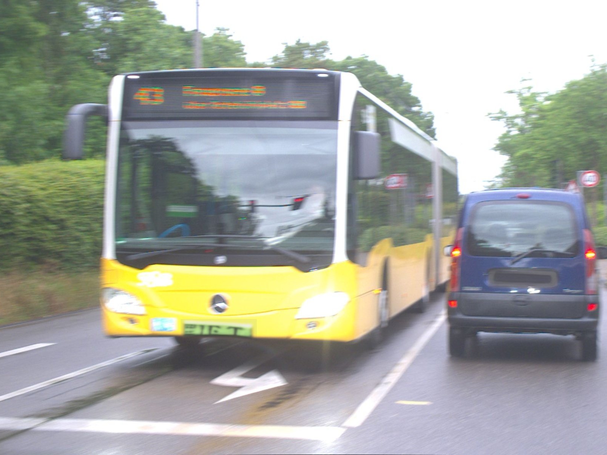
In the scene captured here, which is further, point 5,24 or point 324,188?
point 5,24

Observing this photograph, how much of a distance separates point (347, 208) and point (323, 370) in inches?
71.8

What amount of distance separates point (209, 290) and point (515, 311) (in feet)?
10.0

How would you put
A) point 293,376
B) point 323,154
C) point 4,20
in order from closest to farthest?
point 293,376 → point 323,154 → point 4,20

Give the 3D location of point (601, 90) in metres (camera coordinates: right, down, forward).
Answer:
(11.29, -5.15, 49.14)

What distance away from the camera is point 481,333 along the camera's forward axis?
1345 centimetres

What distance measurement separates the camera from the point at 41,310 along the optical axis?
20057mm

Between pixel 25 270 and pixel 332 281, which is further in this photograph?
pixel 25 270

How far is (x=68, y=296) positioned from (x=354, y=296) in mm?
9750

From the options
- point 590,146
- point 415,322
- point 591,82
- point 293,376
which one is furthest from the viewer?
point 590,146

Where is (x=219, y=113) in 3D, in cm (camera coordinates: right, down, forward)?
(-81, -109, 1258)

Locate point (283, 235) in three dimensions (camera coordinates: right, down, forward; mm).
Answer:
(-196, 75, 12456)

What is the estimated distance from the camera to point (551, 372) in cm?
1222

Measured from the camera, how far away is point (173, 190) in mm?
14443

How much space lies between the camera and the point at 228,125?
1266cm

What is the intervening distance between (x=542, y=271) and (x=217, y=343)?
330 centimetres

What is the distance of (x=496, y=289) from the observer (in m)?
13.1

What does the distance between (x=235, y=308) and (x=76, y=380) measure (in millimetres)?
1735

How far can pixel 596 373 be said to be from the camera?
12445mm

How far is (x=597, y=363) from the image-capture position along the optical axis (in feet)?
42.6

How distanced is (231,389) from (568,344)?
12.4 ft

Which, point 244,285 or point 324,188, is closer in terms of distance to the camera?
point 244,285

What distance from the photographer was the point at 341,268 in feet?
40.4
